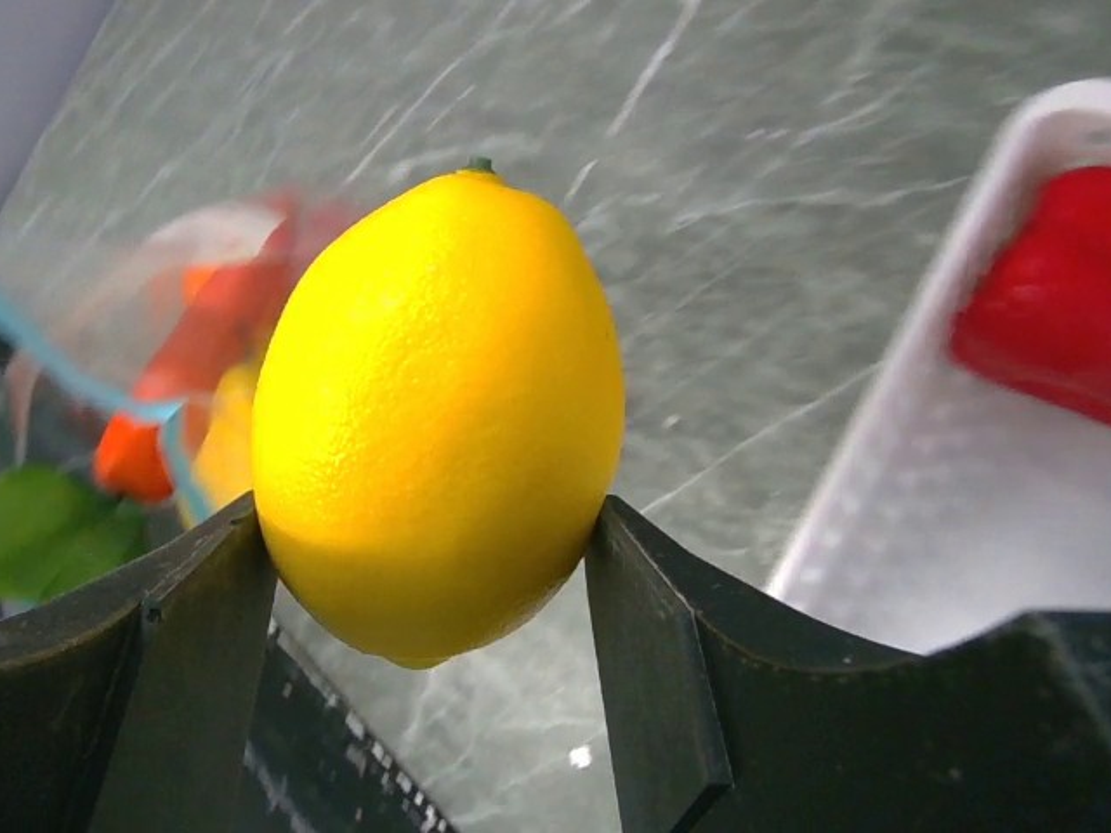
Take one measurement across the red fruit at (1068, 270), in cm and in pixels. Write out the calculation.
Actual size ≈ 7.9 cm
Opposite edges: (1068, 172), (1068, 408)
Size in pixels = 408 - 172 = 236 px
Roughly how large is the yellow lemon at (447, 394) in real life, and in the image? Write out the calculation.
Actual size ≈ 7.9 cm
Opposite edges: (347, 643), (529, 193)
Size in pixels = sqrt((529 - 347)^2 + (643 - 193)^2) = 485 px
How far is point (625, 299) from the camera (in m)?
0.38
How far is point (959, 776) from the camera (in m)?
0.04
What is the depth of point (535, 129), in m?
0.42
